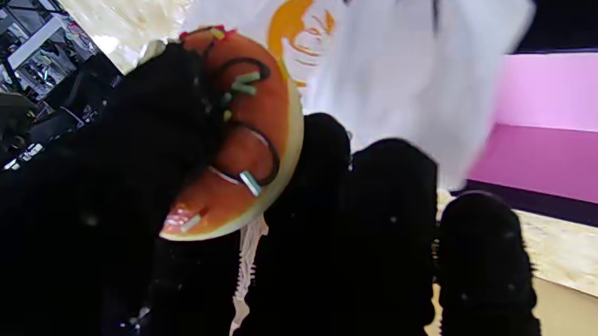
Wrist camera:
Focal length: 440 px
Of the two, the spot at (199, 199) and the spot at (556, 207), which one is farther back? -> the spot at (556, 207)
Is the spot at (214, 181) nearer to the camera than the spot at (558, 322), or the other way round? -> Going with the spot at (214, 181).
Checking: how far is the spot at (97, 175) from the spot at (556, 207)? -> The distance is about 11.6 in.
